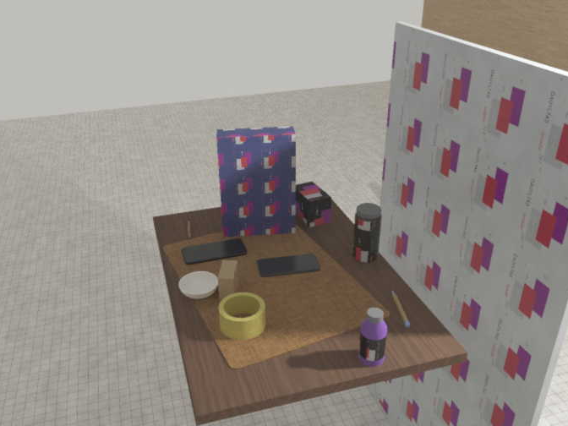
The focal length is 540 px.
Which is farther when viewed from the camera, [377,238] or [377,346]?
[377,238]

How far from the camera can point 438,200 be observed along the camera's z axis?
4.835 ft

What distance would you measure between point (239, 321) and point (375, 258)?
42.8 centimetres

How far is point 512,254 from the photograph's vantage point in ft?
4.00

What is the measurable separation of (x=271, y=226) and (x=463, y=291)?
0.53 m

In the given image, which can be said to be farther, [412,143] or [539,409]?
[412,143]

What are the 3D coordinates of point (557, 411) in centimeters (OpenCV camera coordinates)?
(100.8, 73.2, 205.0)

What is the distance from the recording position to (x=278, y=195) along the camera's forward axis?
142.1 centimetres

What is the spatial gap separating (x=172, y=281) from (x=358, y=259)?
17.99 inches

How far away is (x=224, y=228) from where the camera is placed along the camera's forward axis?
1452mm

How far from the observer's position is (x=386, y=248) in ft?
5.97

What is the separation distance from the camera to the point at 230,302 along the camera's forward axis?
115.2 cm

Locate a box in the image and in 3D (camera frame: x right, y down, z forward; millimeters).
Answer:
[257, 180], at (-69, -84, 1394)

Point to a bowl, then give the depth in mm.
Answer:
[199, 284], 1265 mm

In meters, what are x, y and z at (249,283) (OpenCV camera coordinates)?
(-0.081, 0.166, 1.276)

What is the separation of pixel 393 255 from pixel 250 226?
1.836ft

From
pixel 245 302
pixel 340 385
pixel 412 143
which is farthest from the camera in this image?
pixel 412 143

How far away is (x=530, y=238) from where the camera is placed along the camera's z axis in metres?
1.16

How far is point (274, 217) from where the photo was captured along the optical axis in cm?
145.0
